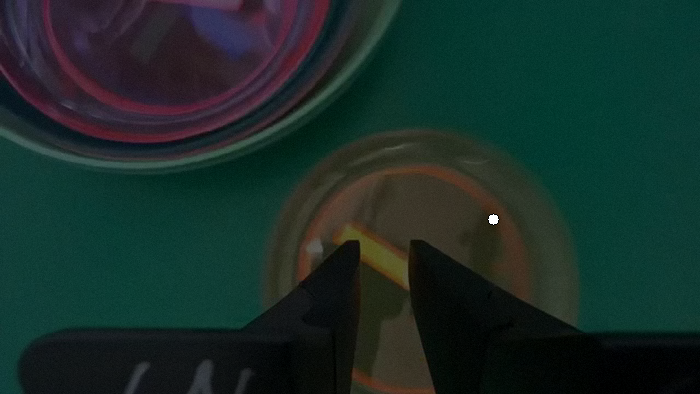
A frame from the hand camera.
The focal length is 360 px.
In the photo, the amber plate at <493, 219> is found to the right of the gripper.
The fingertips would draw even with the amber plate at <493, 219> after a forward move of 7.8 cm.
